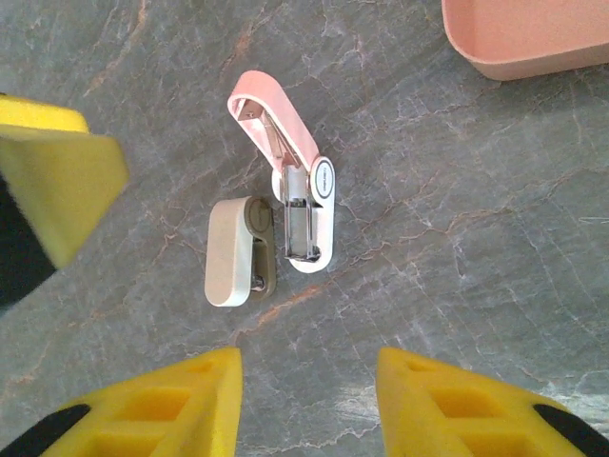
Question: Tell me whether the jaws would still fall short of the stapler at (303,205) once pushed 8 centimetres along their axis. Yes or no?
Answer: Yes

